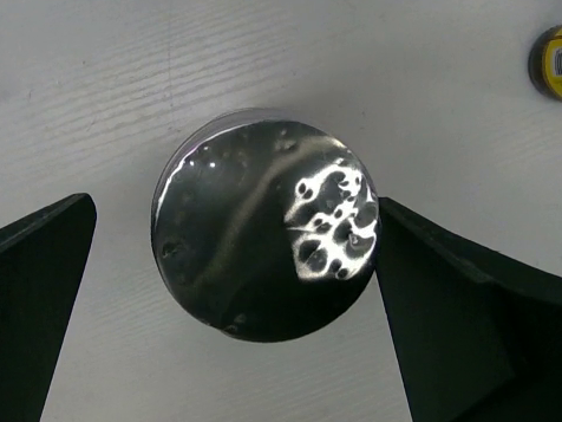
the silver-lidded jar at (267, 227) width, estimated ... 58 millimeters
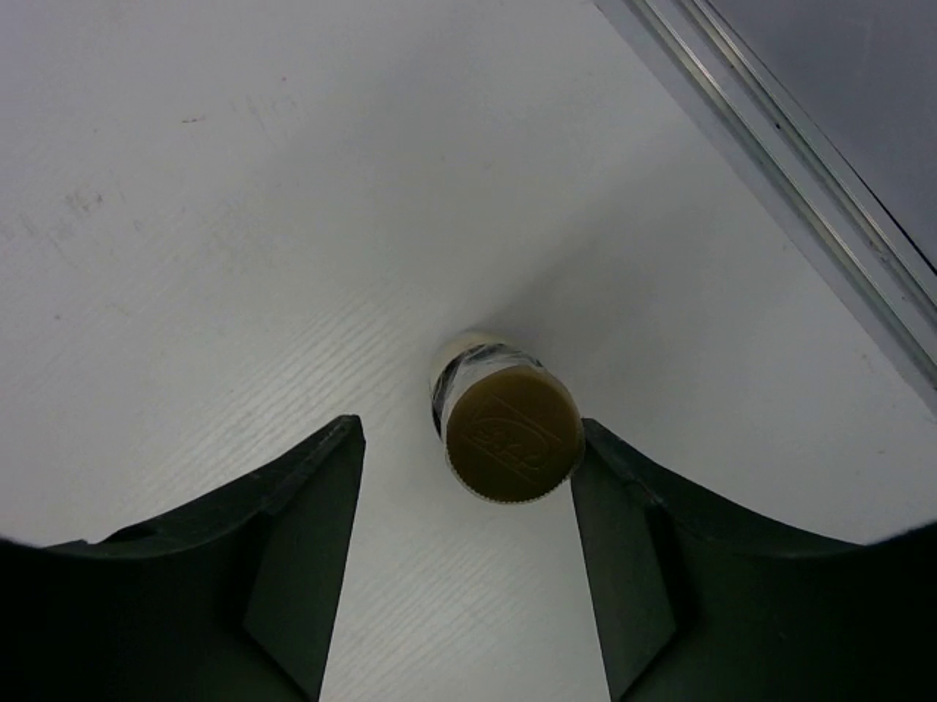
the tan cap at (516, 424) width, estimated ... 27 millimeters
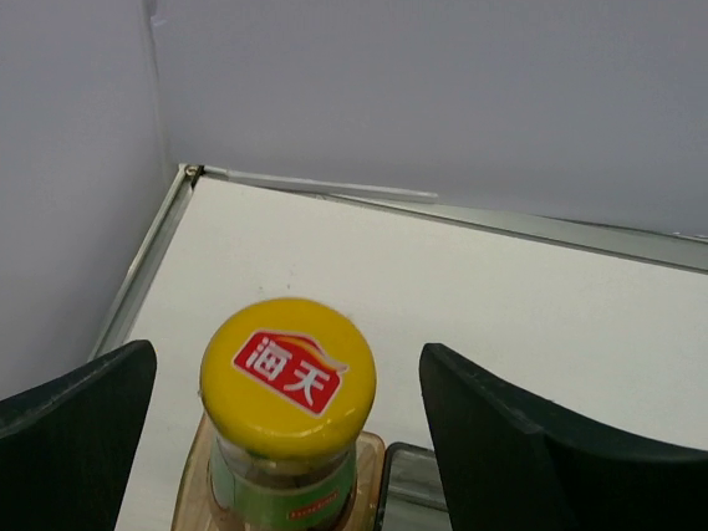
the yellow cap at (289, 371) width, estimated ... 32 millimeters
